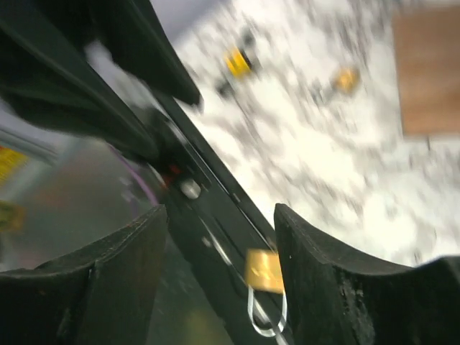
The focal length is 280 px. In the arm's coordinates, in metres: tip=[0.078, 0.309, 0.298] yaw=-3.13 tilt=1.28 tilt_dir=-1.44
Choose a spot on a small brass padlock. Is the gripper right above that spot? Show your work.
Small brass padlock: pixel (264, 277)
Where the gripper would land: (306, 258)
Gap right in the picture: about -0.057 m
Gap up in the picture: about -0.023 m
Picture right, in the arm's axes = (cos(yaw), sin(yaw)) = (cos(-3.13), sin(-3.13)) = (-1.000, -0.012)
Picture up, in the arm's axes = (-sin(yaw), cos(yaw)) = (0.012, -1.000)
Move = gap right * picture right + gap up * picture up = -0.057 * (-1.000, -0.012) + (-0.023) * (0.012, -1.000) = (0.057, 0.024) m
Target = tip + move = (0.078, 0.309) + (0.057, 0.024) = (0.135, 0.333) m
Distance to move = sqrt(0.057^2 + 0.024^2) = 0.062 m
Lined up (within 0.02 m)? 0.062 >= 0.02, so no
